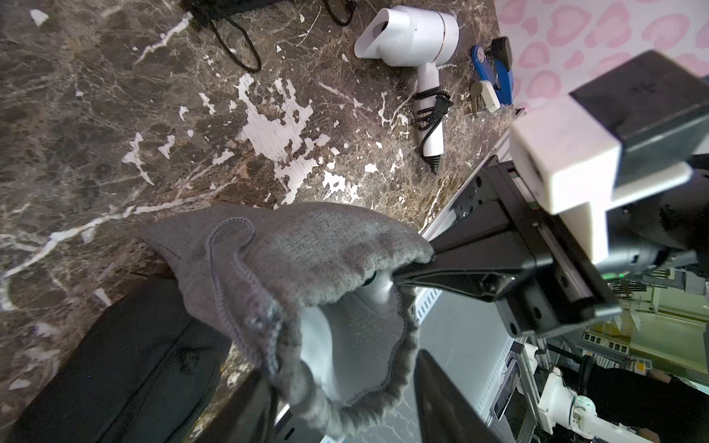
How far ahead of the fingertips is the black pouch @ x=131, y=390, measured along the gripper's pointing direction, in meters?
0.035 m
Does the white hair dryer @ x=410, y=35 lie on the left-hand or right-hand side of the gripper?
Right
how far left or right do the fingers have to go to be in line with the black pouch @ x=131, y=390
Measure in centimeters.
Left by 14.0 cm
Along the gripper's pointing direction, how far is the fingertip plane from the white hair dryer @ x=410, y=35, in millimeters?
327 mm
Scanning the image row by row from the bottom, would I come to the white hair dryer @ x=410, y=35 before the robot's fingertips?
No
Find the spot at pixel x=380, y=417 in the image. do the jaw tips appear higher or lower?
Higher
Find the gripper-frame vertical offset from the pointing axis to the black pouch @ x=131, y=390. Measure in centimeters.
Down by 7.7 cm
